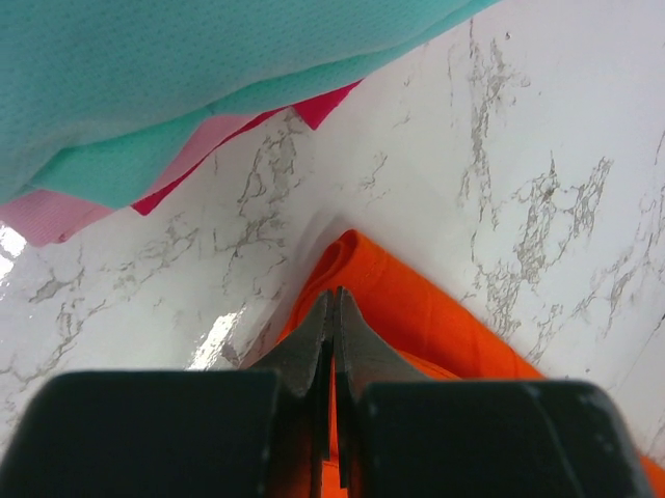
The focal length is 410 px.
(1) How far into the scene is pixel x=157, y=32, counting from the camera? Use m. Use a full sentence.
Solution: Measured from the camera, pixel x=157, y=32 is 0.061 m away.
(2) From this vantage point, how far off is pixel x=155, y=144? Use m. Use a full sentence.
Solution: Pixel x=155, y=144 appears at a camera distance of 0.080 m.
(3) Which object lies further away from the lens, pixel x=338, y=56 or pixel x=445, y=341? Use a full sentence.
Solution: Of pixel x=338, y=56 and pixel x=445, y=341, the more distant from the viewpoint is pixel x=445, y=341.
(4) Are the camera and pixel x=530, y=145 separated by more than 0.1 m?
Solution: yes
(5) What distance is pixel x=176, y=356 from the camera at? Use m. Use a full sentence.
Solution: Along the camera's viewing axis, pixel x=176, y=356 is 0.165 m out.
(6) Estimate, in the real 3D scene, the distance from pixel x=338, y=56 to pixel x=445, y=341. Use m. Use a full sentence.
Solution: The estimated distance from pixel x=445, y=341 to pixel x=338, y=56 is 0.165 m.
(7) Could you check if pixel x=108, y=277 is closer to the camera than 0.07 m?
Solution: no
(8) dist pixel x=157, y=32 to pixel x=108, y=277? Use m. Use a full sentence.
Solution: distance from pixel x=157, y=32 to pixel x=108, y=277 is roughly 0.112 m
